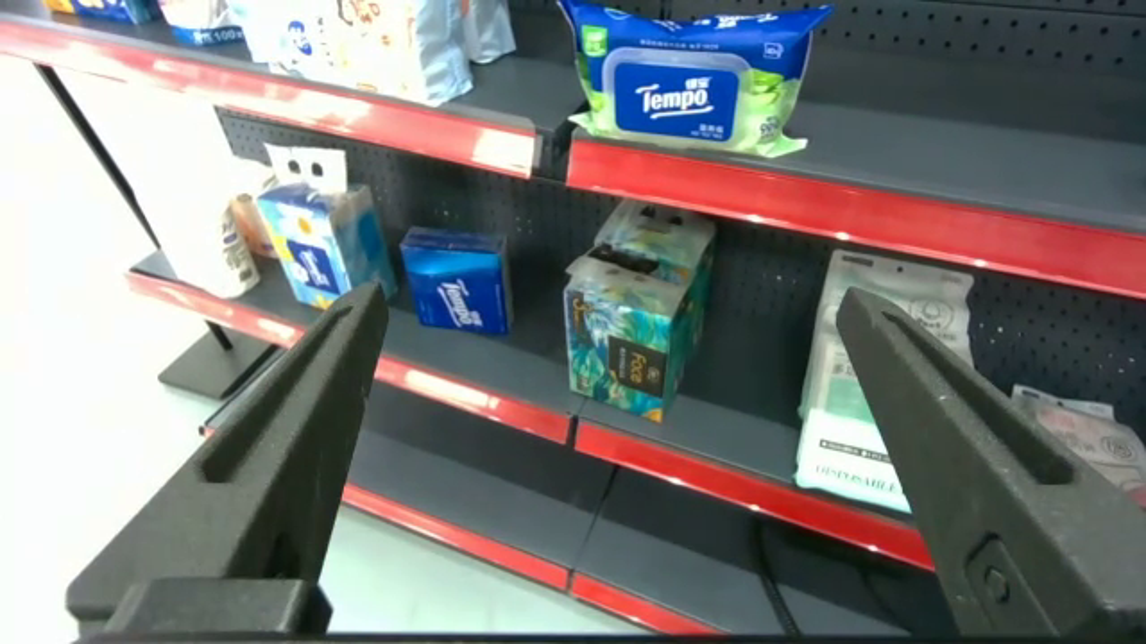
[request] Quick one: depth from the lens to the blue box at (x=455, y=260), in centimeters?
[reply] 79.8
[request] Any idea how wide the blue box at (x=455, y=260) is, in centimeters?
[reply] 14.1
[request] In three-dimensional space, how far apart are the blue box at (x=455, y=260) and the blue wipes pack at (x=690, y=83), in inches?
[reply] 17.5
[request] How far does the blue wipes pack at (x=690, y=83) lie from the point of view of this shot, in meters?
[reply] 0.438
